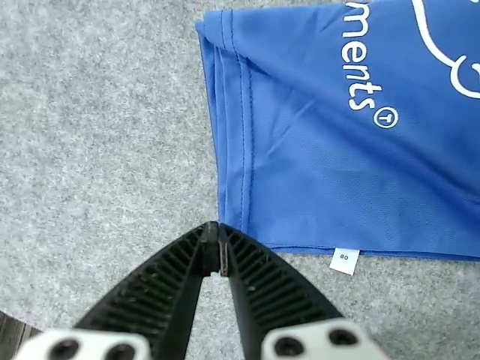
The width across the small white tag works out to 14 mm.
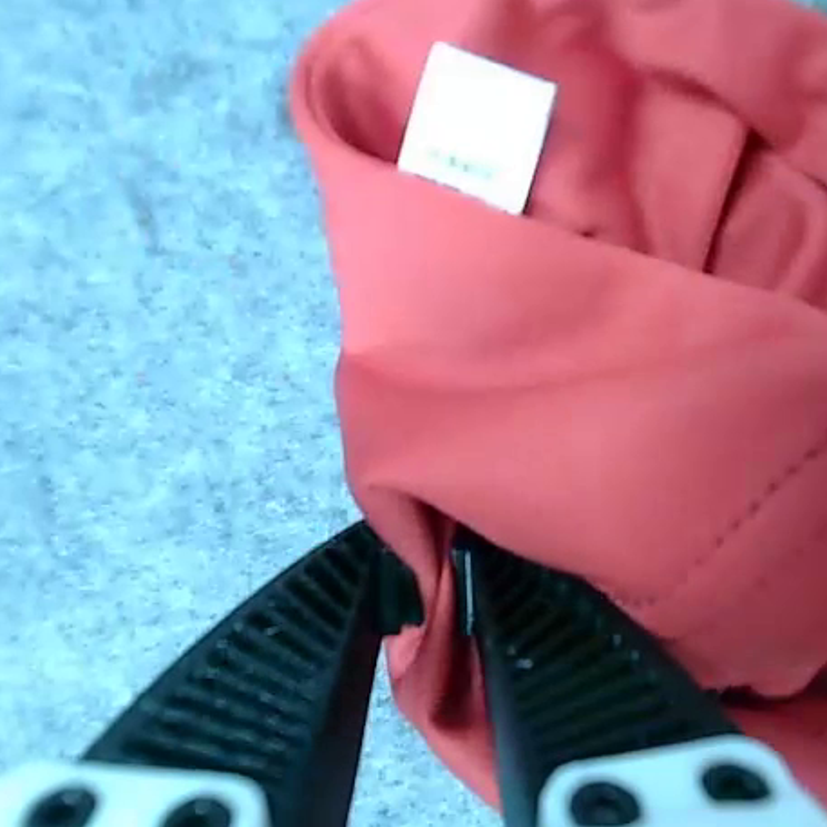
The width across the white tag works out to 17 mm.
